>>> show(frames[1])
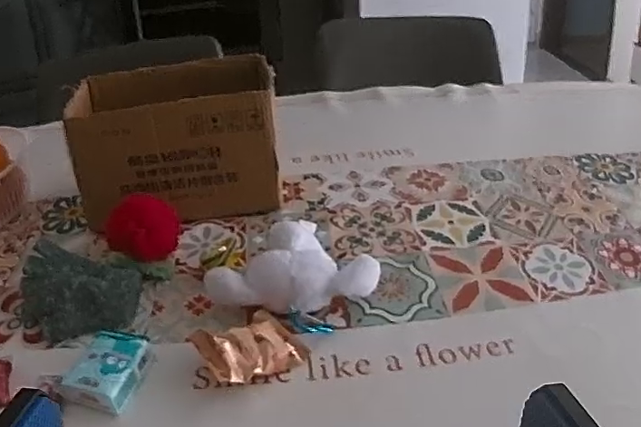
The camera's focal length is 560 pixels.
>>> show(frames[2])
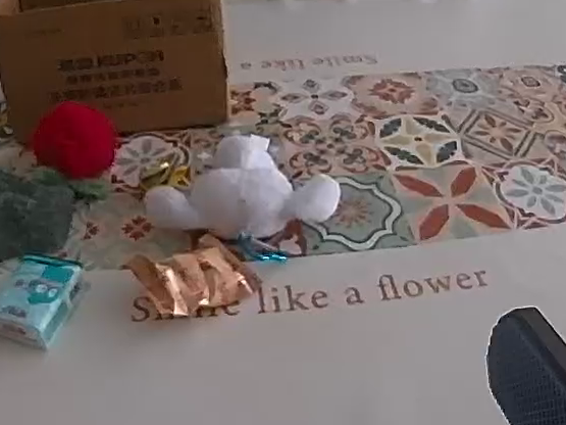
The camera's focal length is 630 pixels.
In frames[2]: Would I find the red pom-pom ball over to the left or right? Left.
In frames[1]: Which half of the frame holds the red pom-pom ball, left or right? Left.
